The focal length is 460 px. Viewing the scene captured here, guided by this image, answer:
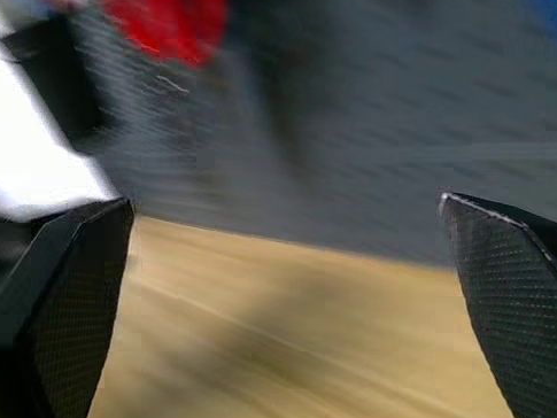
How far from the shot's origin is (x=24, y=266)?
6.6 centimetres

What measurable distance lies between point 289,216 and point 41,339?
0.359 m

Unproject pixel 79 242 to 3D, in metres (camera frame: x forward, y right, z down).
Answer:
(0.071, -0.032, 0.005)

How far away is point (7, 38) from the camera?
0.361 m

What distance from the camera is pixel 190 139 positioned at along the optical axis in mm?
445

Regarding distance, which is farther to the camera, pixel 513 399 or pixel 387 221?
pixel 387 221

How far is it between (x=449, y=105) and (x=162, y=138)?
1.042 feet

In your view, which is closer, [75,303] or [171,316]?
[75,303]

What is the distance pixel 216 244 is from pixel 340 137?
245mm

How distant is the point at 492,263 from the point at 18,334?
80 millimetres

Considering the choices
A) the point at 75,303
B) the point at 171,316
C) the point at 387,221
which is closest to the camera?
the point at 75,303

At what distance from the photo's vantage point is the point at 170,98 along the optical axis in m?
0.417

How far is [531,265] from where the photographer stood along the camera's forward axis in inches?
2.98

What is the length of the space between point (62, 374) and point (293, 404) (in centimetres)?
25.3

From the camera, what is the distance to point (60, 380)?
65 mm

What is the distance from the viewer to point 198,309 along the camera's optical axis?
42.6 centimetres

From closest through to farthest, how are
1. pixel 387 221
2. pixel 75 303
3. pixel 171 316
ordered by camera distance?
pixel 75 303
pixel 387 221
pixel 171 316

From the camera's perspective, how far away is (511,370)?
83mm

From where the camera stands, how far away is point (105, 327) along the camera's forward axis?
0.083 meters

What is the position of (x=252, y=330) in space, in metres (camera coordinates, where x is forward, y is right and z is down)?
(0.368, -0.022, 0.097)

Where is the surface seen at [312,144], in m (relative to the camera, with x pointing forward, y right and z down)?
(0.333, 0.025, -0.048)

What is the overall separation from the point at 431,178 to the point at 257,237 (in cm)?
23.1
